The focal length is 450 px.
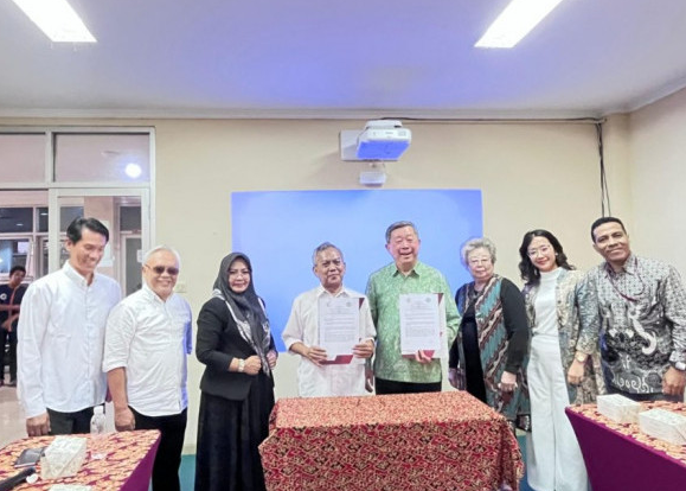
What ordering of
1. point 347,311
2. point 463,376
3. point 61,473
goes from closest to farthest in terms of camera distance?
point 61,473 < point 347,311 < point 463,376

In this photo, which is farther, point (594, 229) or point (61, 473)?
point (594, 229)

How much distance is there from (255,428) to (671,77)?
3.81 metres

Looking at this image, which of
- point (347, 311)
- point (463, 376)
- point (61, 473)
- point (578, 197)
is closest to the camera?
point (61, 473)

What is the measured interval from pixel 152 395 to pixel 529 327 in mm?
2064

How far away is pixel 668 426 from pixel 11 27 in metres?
3.52

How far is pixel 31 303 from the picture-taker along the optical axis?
2.09 metres

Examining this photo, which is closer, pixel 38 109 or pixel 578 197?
pixel 38 109

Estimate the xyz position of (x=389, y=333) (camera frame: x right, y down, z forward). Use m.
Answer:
(0.26, 0.49, 2.51)

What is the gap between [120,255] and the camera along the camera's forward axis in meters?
3.68

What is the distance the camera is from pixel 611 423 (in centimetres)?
183

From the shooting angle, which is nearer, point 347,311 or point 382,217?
point 347,311

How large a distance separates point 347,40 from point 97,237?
1.78m

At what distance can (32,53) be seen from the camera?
2.62 meters

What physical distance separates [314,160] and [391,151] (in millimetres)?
677

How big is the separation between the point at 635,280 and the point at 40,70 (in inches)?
147

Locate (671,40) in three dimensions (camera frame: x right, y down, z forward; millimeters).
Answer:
(2026, -1263, 2872)

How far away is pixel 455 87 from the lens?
3428 millimetres

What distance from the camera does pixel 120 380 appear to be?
2.14 m

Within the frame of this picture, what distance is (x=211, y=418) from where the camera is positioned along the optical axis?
2255mm

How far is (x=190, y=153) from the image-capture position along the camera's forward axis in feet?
12.1

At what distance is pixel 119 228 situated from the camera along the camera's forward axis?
368cm

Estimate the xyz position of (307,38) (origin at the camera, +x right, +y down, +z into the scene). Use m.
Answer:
(-0.21, -1.20, 2.62)
